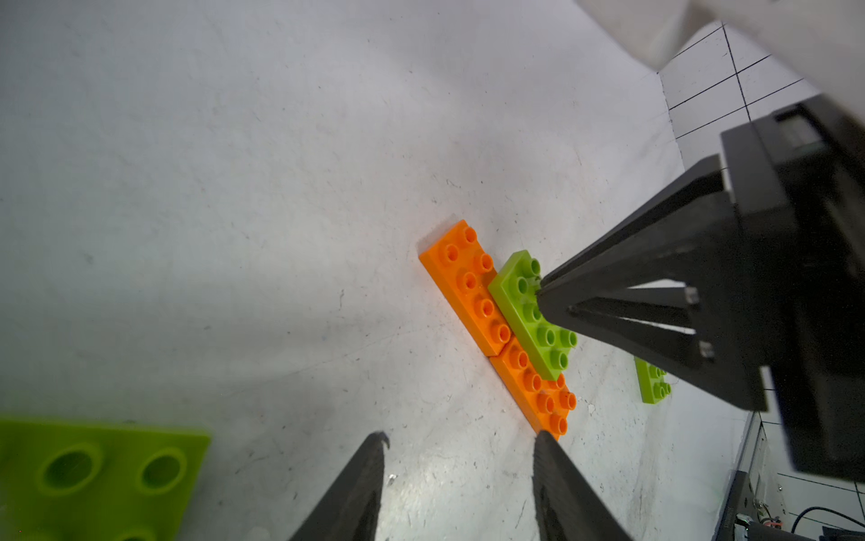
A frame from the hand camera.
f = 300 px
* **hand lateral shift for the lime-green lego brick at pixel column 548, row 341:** 56 mm right
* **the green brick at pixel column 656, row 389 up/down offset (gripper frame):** 117 mm down
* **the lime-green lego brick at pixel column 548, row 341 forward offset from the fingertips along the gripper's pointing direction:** 67 mm
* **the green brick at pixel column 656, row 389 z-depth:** 263 mm
